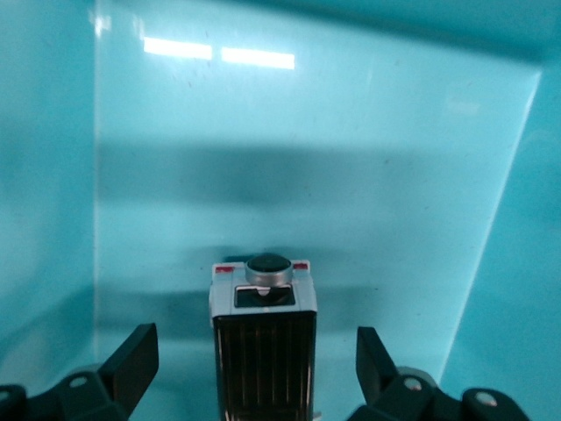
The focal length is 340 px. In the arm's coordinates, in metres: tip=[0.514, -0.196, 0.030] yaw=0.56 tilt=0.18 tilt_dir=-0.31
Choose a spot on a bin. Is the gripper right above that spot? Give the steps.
Bin: pixel (372, 140)
Spot straight below the gripper: (260, 335)
Gap right in the picture ≈ 0.063 m
Gap up in the picture ≈ 0.091 m
Picture right, in the arm's axes = (cos(yaw), sin(yaw)) = (cos(0.56), sin(0.56)) = (0.847, 0.531)
Picture up, in the arm's axes = (-sin(yaw), cos(yaw)) = (-0.531, 0.847)
Move = gap right * picture right + gap up * picture up = 0.063 * (0.847, 0.531) + 0.091 * (-0.531, 0.847) = (0.005, 0.111) m
Goal = tip + move = (0.514, -0.196) + (0.005, 0.111) = (0.519, -0.085) m
Length of the move = sqrt(0.005^2 + 0.111^2) = 0.111 m
Lined up (within 0.02 m)? 0.111 >= 0.02, so no
